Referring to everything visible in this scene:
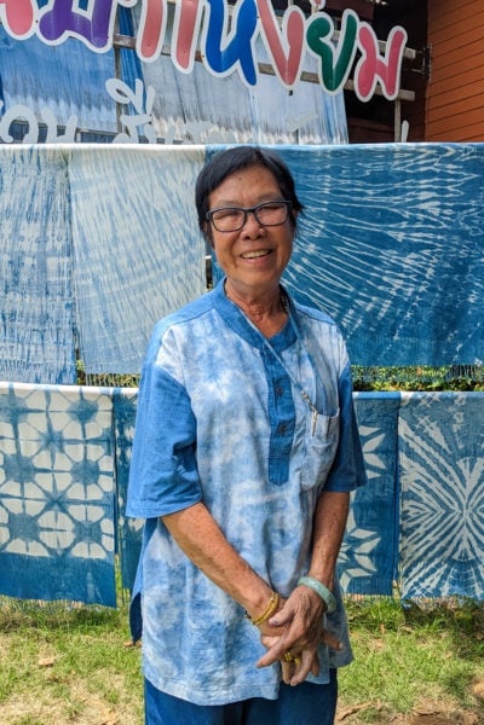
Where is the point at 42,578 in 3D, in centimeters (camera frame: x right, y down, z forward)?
(-88, 95, 276)

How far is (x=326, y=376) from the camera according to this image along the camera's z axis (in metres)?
1.38

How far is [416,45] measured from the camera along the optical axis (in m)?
8.01

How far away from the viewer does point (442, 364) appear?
257 cm

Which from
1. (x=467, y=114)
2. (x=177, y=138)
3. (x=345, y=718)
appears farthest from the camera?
(x=467, y=114)

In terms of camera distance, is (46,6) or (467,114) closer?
(46,6)

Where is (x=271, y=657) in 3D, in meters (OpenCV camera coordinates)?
(0.06, 0.59, 1.25)

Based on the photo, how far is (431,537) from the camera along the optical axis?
2.65 metres

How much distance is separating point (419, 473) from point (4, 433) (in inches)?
69.4

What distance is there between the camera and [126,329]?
259 cm

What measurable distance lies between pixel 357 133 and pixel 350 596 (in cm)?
660

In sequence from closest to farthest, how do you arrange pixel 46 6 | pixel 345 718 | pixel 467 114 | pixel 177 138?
1. pixel 345 718
2. pixel 46 6
3. pixel 177 138
4. pixel 467 114

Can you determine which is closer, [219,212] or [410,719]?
[219,212]

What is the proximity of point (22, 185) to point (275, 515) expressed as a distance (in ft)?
6.19

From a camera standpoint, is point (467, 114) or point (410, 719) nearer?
point (410, 719)

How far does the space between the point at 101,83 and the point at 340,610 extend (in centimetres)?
525

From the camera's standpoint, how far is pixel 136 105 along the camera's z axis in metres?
4.16

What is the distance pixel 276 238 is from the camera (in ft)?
4.29

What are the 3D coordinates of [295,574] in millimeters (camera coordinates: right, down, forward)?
(114, 448, 1325)

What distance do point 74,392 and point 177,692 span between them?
1523 millimetres

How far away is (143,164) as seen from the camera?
8.15ft

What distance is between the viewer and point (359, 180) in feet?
8.07

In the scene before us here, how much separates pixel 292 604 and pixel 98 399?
1.54 metres
